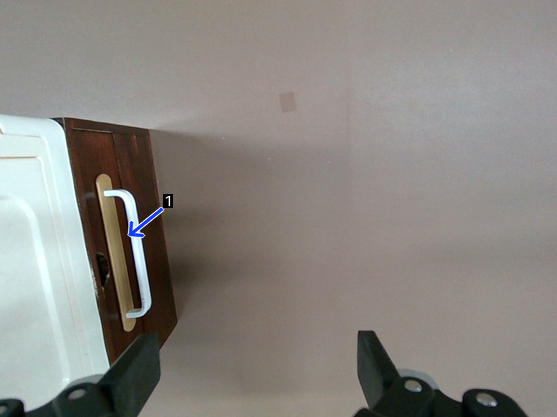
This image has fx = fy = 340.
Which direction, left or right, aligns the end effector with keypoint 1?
left

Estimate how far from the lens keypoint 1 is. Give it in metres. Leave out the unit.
0.427

